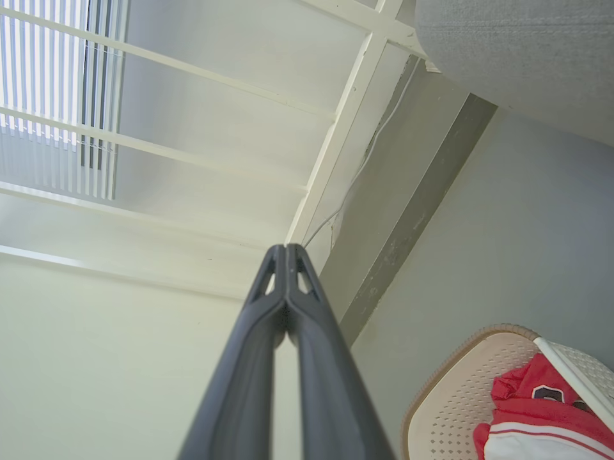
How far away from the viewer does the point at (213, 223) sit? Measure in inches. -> 40.9 in.
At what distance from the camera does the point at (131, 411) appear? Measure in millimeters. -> 801 mm.
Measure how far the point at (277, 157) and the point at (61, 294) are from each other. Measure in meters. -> 0.749 m.
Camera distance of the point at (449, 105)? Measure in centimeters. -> 65.1 cm.
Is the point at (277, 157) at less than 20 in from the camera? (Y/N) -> N.
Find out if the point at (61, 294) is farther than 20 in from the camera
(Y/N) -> Y.
